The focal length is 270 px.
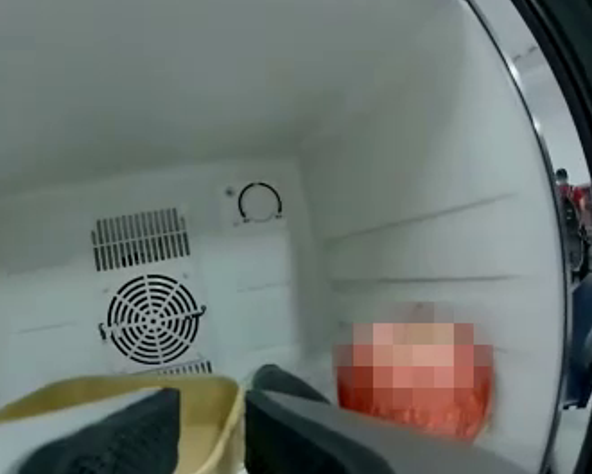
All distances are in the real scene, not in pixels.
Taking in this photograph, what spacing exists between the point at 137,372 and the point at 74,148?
197 millimetres

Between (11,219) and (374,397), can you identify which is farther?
(11,219)

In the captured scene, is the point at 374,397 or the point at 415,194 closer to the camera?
the point at 374,397

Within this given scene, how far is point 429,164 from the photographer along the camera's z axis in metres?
0.170

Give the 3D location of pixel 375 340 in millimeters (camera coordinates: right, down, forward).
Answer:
(41, 50, 133)

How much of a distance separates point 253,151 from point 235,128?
0.051 m

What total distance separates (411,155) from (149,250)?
220mm

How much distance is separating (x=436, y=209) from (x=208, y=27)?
0.161m

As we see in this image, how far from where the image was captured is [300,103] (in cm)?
19.7

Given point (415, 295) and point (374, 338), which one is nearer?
point (374, 338)

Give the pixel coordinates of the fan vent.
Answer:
(146, 315)

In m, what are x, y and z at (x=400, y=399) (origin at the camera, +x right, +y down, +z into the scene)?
(0.049, 0.068, 0.108)

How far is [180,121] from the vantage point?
17.2 cm

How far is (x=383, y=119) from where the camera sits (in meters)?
0.192

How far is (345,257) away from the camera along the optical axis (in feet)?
0.825

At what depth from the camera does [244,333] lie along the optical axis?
244mm

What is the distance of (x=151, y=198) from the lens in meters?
0.226

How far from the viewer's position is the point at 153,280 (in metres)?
0.213
